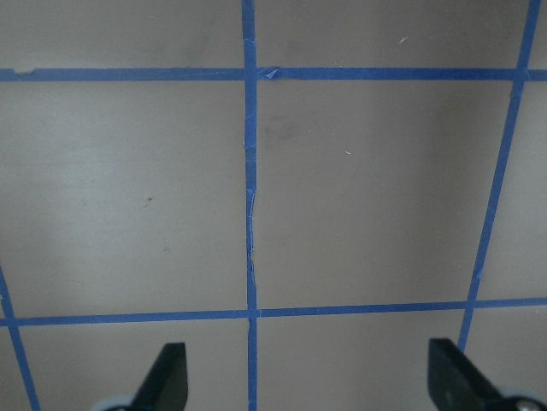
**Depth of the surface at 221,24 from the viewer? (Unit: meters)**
Approximately 0.314 meters.

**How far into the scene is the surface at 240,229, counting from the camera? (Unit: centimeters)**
The depth is 38.0 centimeters.

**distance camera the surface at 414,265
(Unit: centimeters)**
40.8 centimeters or so.

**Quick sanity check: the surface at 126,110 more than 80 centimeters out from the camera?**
No

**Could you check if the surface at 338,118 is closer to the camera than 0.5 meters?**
Yes

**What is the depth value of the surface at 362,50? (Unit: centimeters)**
The camera is 32.9 centimeters from the surface at 362,50.

